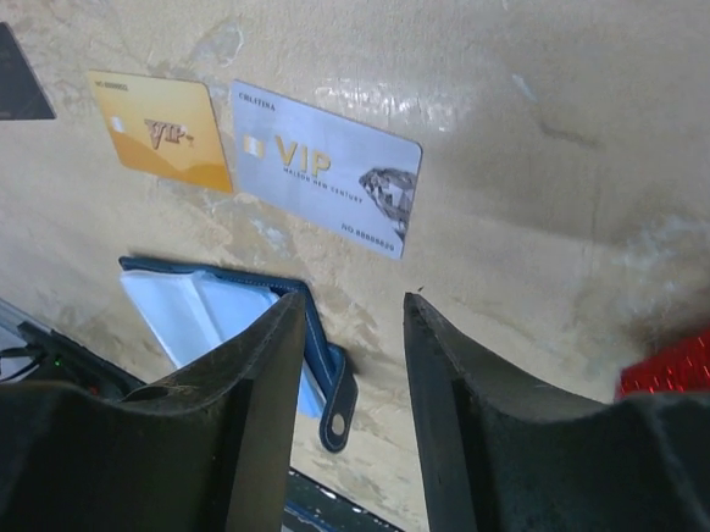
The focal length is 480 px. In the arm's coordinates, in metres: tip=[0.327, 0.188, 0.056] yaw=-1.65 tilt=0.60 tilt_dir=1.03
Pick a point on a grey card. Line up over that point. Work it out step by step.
Grey card: pixel (328, 168)
Spot straight below the gripper: (419, 229)
Offset right in the picture ≈ -0.040 m
Offset up in the picture ≈ 0.016 m
Picture right, in the arm's axes = (cos(yaw), sin(yaw)) = (cos(-1.65), sin(-1.65)) = (-0.079, -0.997)
Picture up, in the arm's axes = (-sin(yaw), cos(yaw)) = (0.997, -0.079)
Move = offset right · picture right + offset up · picture up = -0.040 · (-0.079, -0.997) + 0.016 · (0.997, -0.079) = (0.019, 0.039) m
Goal = tip + move = (0.327, 0.188) + (0.019, 0.039) = (0.346, 0.227) m
Length of the move = √(0.019² + 0.039²) = 0.043 m
Lined up before the move (within 0.02 m)? 0.043 ≥ 0.02, so no
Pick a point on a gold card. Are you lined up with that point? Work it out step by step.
Gold card: pixel (160, 122)
Spot straight below the gripper: (419, 229)
Offset right in the picture ≈ -0.138 m
Offset up in the picture ≈ 0.017 m
Picture right, in the arm's axes = (cos(yaw), sin(yaw)) = (cos(-1.65), sin(-1.65)) = (-0.079, -0.997)
Picture up, in the arm's axes = (-sin(yaw), cos(yaw)) = (0.997, -0.079)
Move = offset right · picture right + offset up · picture up = -0.138 · (-0.079, -0.997) + 0.017 · (0.997, -0.079) = (0.028, 0.136) m
Goal = tip + move = (0.327, 0.188) + (0.028, 0.136) = (0.355, 0.324) m
Length of the move = √(0.028² + 0.136²) = 0.139 m
Lined up (within 0.02 m)? 0.139 ≥ 0.02, so no
